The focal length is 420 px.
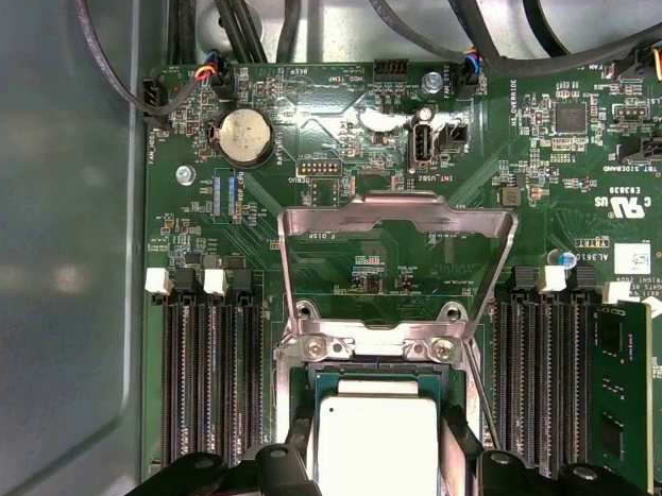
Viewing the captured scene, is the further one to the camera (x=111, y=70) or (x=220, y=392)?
(x=220, y=392)

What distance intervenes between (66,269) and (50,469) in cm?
5.6

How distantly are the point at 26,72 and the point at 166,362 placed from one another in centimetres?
10.3

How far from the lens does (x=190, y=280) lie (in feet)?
0.471

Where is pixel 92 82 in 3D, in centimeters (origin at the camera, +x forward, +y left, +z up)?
(13.4, 7.6, 5.3)

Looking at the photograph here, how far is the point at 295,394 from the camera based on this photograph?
15.8 centimetres

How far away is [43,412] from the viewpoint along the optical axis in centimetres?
11.1

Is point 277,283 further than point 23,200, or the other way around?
point 277,283

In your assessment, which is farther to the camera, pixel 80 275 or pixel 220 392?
pixel 220 392

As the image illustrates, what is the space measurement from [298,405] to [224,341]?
0.037m

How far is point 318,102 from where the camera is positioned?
16.2 cm

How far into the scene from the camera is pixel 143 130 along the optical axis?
0.535 feet

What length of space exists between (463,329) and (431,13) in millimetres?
130

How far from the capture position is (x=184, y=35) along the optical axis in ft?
0.591

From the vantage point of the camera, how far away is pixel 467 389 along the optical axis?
0.154 m

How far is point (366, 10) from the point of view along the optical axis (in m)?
0.177

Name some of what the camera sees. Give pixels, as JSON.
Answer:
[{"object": "cpu cover", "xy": [458, 217]}]

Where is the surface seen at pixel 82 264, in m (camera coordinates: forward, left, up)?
(0.129, 0.077, -0.005)
